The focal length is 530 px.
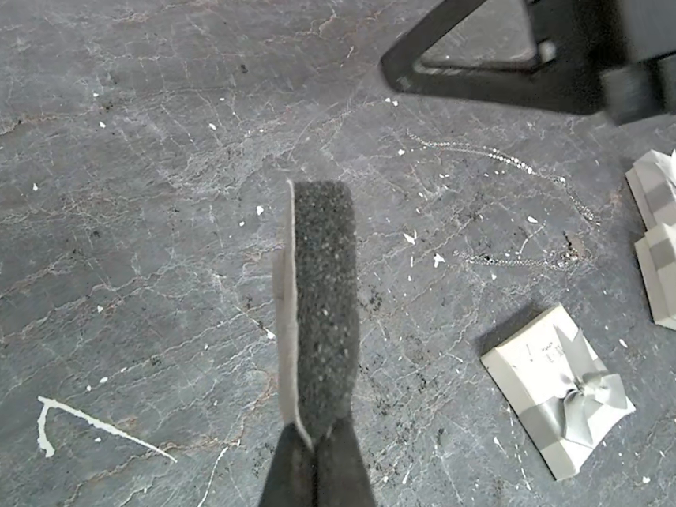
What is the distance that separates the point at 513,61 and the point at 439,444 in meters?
0.212

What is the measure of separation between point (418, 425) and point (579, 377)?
0.365 feet

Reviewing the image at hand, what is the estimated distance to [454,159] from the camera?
17.64 inches

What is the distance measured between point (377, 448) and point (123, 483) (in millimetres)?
131

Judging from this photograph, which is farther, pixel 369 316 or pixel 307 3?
pixel 307 3

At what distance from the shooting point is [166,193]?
0.326 meters

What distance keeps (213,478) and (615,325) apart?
320 millimetres

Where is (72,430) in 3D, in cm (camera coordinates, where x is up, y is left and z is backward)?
(-7.4, 12.3, -25.6)

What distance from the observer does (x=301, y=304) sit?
0.307ft

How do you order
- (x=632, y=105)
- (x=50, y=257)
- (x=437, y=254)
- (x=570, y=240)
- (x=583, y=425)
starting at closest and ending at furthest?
(x=632, y=105)
(x=50, y=257)
(x=583, y=425)
(x=437, y=254)
(x=570, y=240)

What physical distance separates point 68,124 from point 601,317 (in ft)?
1.327

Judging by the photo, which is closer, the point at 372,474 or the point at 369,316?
the point at 372,474

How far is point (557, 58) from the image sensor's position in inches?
7.14

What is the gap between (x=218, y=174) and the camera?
0.349m

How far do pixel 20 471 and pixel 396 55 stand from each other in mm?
232

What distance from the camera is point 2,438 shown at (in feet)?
0.802

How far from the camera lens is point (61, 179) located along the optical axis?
0.304 meters

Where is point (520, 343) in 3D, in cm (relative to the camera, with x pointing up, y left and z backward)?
(-5.1, -11.6, -35.8)

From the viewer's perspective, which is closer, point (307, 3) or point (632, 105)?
point (632, 105)

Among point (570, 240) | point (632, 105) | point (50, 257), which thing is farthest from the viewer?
point (570, 240)

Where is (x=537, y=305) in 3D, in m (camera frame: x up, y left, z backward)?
(-0.032, -0.147, -0.409)

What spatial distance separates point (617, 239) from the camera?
48.4 centimetres

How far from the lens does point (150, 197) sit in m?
0.322
